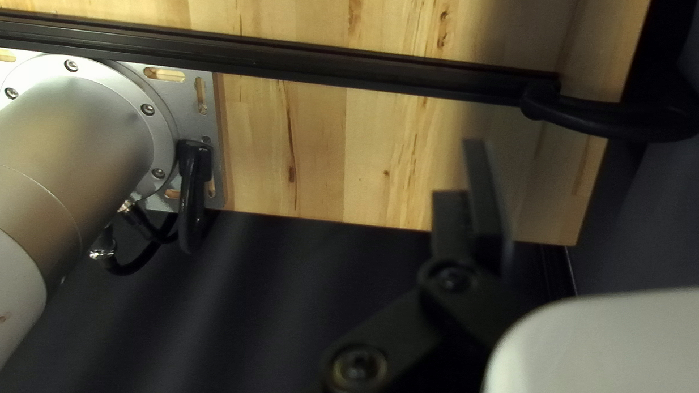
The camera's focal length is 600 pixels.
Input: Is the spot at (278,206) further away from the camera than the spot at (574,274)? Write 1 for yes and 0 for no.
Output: 0
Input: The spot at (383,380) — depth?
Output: Somewhere near 9.2 cm.
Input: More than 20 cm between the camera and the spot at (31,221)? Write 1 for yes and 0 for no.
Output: 1
